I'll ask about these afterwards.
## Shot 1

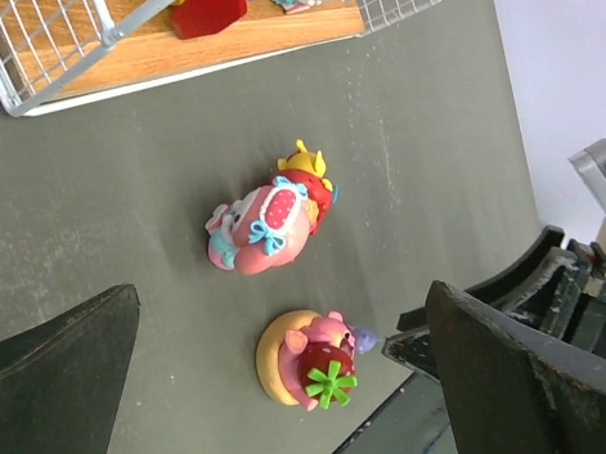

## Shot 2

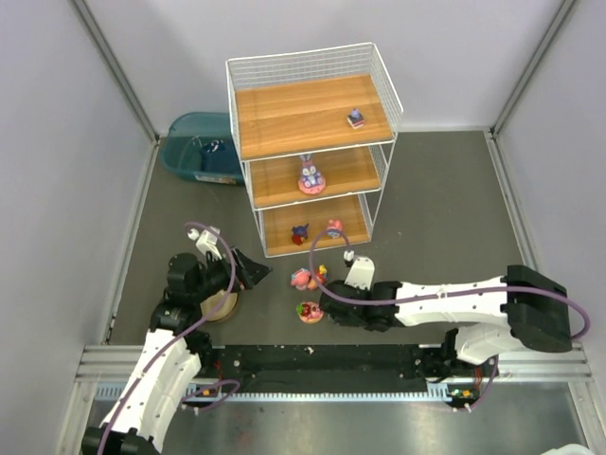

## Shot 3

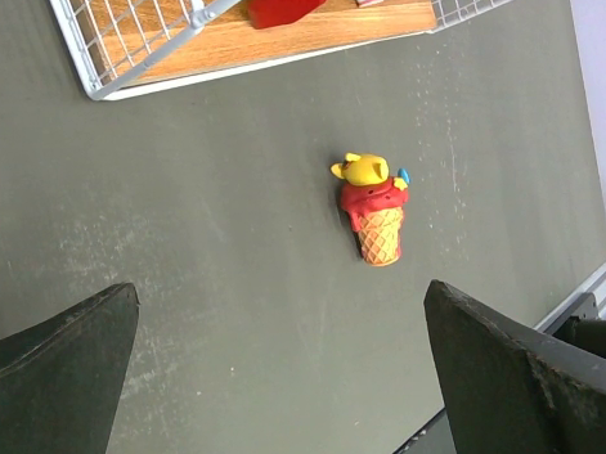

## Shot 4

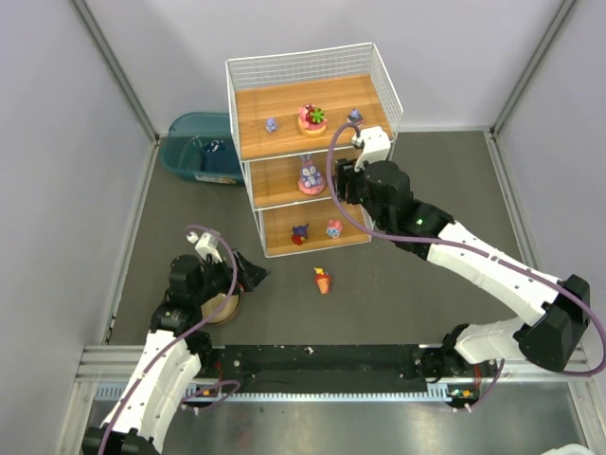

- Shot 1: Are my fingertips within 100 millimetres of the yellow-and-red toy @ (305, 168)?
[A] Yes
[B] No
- [B]
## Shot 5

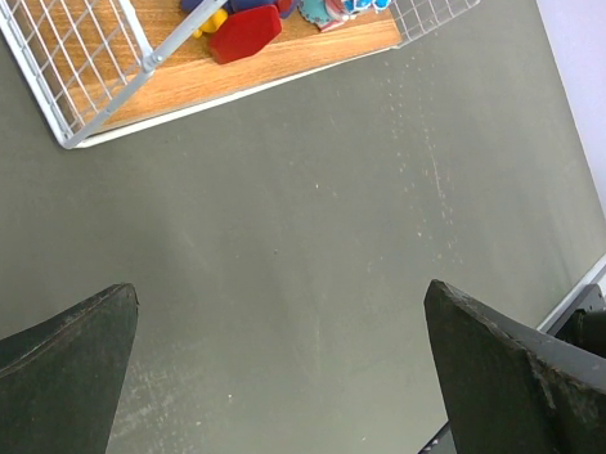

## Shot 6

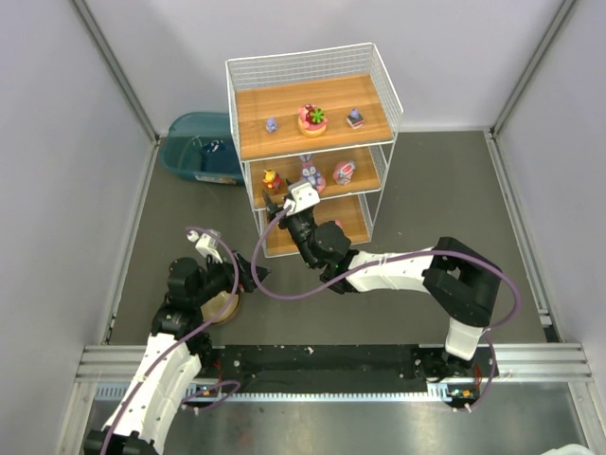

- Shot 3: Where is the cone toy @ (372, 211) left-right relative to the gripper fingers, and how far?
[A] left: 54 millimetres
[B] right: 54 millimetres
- [B]
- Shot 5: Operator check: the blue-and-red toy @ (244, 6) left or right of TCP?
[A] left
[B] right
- [A]
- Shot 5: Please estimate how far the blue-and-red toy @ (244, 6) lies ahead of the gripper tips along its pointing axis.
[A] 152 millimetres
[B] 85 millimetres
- [A]
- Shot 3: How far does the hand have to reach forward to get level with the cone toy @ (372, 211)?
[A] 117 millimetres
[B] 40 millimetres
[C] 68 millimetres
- [A]
